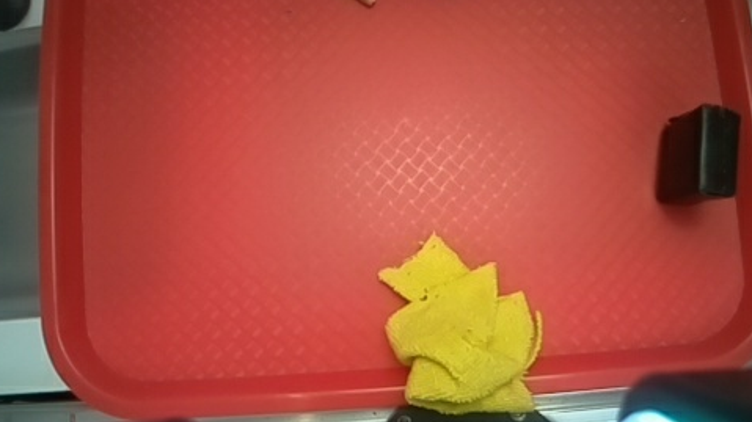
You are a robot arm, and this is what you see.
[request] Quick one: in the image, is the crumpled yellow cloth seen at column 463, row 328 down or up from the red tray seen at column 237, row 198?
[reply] down
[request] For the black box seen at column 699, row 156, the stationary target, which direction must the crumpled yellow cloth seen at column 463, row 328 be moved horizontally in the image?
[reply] right
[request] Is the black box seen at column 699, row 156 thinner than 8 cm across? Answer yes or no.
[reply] Yes.
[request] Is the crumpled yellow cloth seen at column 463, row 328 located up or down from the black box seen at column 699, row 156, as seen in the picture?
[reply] down
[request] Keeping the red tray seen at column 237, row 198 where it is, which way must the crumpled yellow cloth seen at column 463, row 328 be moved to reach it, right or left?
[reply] left
